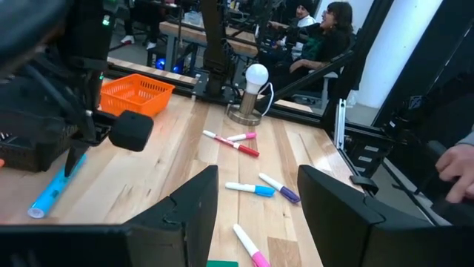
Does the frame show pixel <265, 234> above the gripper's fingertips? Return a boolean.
false
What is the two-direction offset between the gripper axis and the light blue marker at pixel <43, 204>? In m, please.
0.244 m left / 0.118 m down
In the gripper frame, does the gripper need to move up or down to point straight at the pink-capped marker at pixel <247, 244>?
down
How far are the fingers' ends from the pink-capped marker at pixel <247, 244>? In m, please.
0.239 m
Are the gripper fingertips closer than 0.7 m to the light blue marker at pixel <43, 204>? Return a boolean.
true
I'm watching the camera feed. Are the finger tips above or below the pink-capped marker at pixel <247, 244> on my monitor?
above
